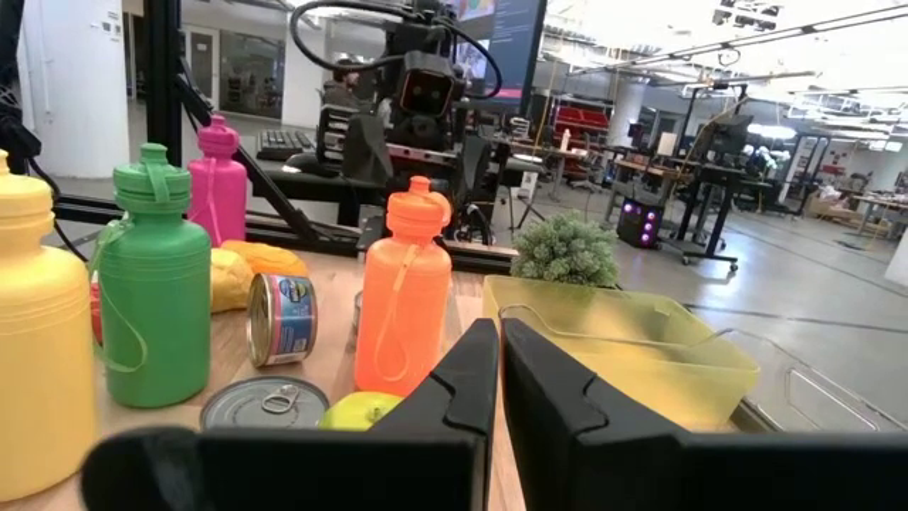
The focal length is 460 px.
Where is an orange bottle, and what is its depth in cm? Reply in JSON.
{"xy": [407, 263], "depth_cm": 33.9}
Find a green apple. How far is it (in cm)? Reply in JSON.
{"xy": [363, 406], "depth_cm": 29.9}
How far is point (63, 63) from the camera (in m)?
3.241
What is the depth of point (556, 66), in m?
5.339
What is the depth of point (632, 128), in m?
5.364
